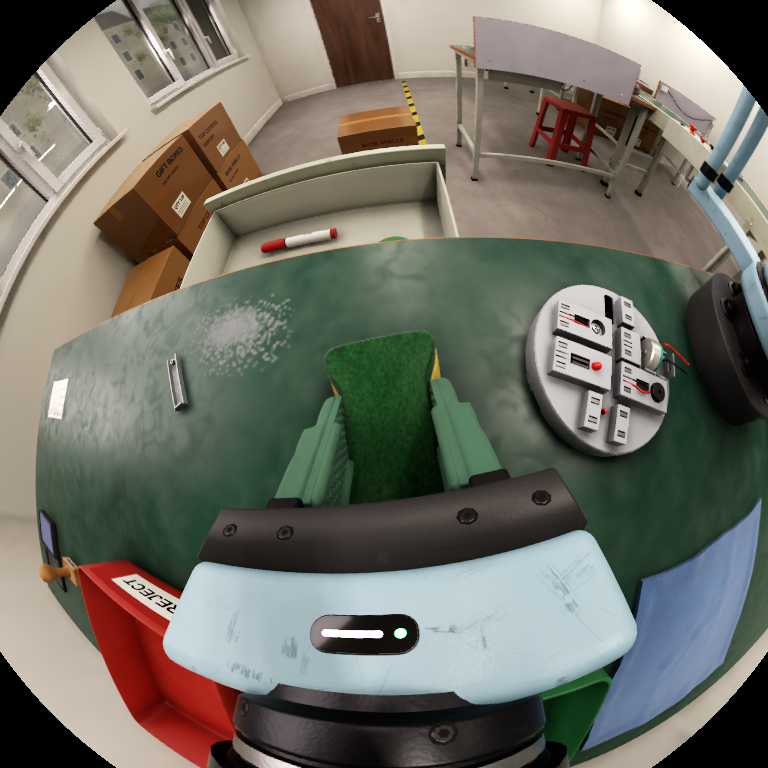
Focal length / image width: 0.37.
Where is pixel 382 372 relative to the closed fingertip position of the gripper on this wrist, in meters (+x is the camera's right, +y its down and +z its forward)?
(-0.004, -0.020, -0.004)

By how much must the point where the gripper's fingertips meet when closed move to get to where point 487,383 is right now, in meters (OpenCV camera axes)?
(0.065, -0.015, 0.026)

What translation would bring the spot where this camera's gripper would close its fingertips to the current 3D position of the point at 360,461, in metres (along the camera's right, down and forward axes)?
(-0.015, 0.024, -0.018)

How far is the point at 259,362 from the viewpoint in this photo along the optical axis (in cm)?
21.0

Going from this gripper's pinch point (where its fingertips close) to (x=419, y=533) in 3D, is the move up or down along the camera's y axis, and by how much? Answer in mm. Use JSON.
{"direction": "down", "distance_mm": 18}

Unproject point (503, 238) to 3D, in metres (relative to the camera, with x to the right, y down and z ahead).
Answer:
(0.106, -0.129, 0.211)

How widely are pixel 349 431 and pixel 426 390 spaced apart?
4.4cm

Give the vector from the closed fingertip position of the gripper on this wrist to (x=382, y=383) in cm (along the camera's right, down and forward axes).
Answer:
(-0.4, -1.4, -0.6)

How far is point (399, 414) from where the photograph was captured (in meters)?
0.141

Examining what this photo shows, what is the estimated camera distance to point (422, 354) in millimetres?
146

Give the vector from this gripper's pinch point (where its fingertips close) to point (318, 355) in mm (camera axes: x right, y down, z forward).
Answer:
(-52, -35, 51)

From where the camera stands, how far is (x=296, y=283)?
0.227 metres

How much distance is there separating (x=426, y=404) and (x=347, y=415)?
0.040 m

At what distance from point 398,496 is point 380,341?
0.270 feet

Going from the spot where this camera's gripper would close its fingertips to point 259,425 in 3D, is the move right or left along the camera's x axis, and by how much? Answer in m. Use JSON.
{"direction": "left", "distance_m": 0.096}

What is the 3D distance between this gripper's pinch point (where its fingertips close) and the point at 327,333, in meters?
0.089

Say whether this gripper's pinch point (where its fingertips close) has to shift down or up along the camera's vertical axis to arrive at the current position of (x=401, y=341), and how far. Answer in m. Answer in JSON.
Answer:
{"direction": "up", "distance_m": 0.037}

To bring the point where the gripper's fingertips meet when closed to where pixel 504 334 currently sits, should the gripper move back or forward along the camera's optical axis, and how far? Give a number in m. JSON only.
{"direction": "forward", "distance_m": 0.034}

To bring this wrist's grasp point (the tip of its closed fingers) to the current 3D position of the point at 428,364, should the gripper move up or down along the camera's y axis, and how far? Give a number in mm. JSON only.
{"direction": "up", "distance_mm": 24}

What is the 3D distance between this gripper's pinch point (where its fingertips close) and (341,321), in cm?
9.0
